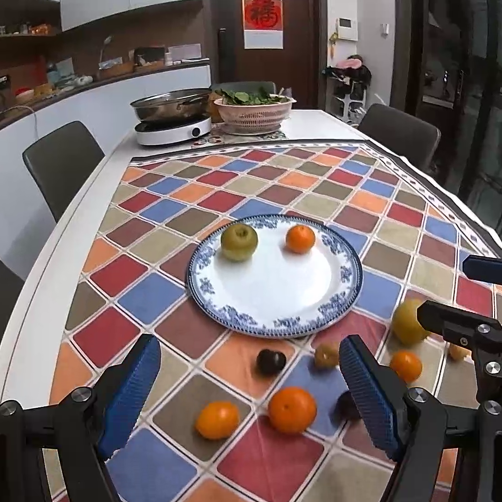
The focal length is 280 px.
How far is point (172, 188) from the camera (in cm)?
55.0
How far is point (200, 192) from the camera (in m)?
0.528
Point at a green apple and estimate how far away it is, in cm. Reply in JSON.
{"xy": [237, 241], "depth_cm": 34.3}
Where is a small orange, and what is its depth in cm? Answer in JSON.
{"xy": [299, 238], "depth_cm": 36.3}
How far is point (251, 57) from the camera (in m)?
1.877
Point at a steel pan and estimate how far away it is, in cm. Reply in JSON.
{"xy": [170, 108], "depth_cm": 69.0}
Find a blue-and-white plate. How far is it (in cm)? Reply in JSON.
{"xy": [338, 310], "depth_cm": 29.0}
